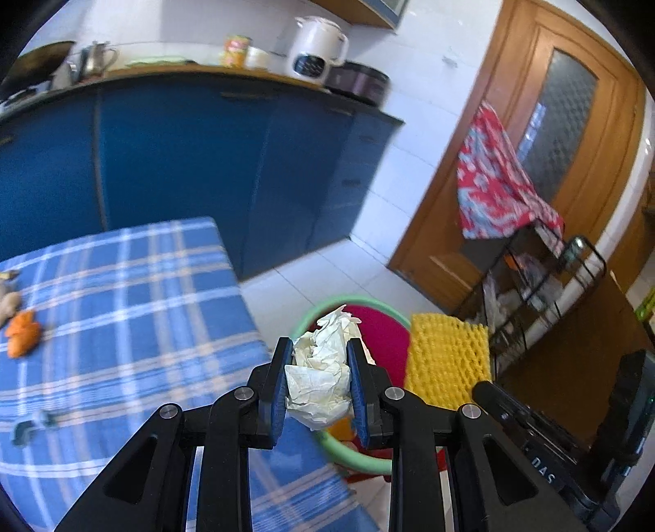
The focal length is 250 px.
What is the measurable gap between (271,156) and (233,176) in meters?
0.14

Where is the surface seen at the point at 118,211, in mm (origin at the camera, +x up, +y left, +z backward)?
(161, 482, -438)

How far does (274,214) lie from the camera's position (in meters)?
0.91

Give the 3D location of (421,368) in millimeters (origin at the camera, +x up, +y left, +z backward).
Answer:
(-62, -69, -160)

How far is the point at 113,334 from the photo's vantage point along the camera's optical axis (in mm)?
193

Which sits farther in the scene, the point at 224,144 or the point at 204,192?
the point at 204,192

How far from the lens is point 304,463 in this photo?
173 mm

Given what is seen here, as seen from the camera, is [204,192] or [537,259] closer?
[204,192]

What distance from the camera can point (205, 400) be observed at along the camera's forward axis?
18.8cm

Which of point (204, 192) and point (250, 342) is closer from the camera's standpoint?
point (250, 342)

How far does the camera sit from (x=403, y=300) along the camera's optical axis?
50.50 inches

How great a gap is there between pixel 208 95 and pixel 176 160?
175 millimetres

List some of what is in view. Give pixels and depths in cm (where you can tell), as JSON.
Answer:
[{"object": "red bin", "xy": [382, 334], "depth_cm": 40.1}, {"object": "counter", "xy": [204, 71]}]

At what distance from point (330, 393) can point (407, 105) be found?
4.481ft

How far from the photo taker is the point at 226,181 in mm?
651

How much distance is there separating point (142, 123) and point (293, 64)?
1.958 feet

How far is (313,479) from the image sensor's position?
0.536 feet

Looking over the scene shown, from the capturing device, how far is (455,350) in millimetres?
168
